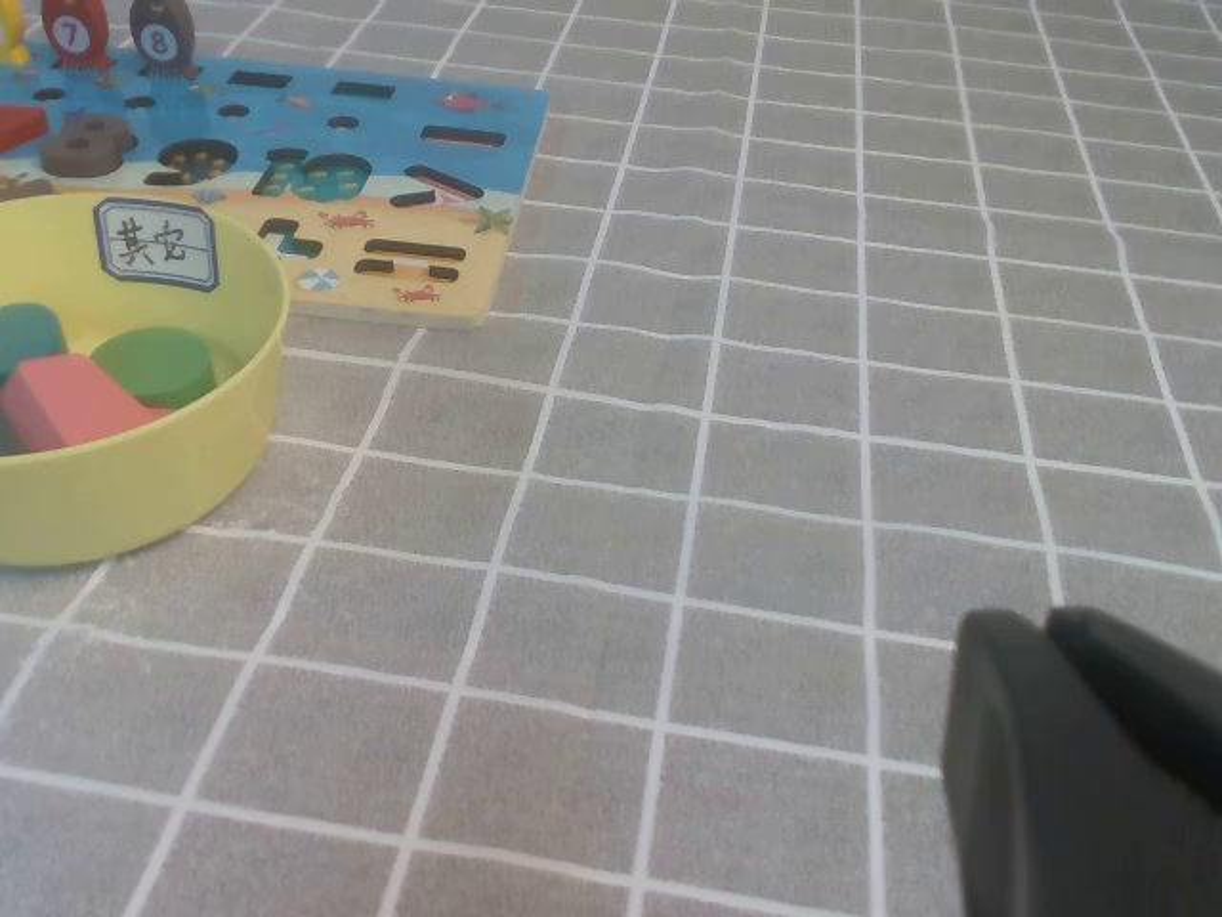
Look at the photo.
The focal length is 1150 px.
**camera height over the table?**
0.215 m

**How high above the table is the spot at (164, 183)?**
0.000 m

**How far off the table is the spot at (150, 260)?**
0.030 m

